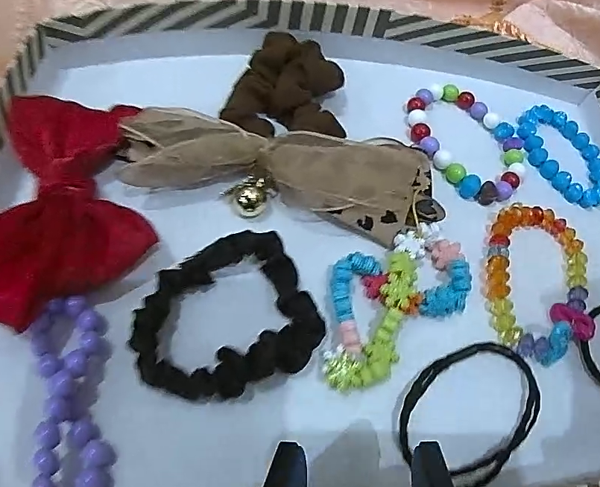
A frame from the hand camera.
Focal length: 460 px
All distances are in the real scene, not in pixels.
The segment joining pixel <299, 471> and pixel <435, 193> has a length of 14.2 centimetres.
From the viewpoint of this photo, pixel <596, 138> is 24.1 centimetres away.
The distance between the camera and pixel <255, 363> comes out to 14.5 centimetres.
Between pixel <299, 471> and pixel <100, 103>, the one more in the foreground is pixel <299, 471>.
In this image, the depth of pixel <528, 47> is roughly 22.5 centimetres.
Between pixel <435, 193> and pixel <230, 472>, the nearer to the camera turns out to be pixel <230, 472>.
